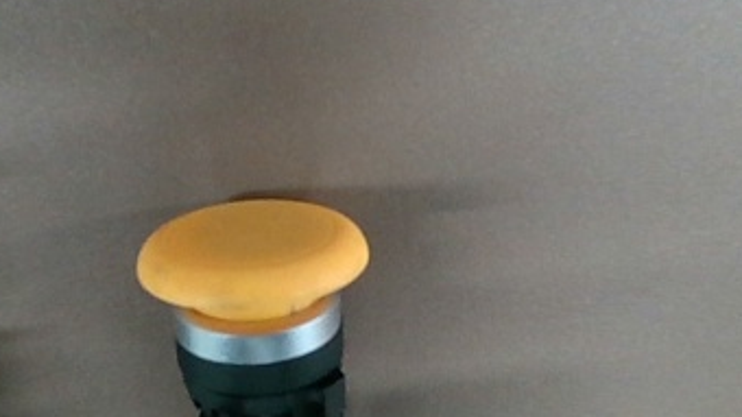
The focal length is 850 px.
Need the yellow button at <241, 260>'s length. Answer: approximately 4.0 cm
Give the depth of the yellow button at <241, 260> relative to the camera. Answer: approximately 14.3 cm
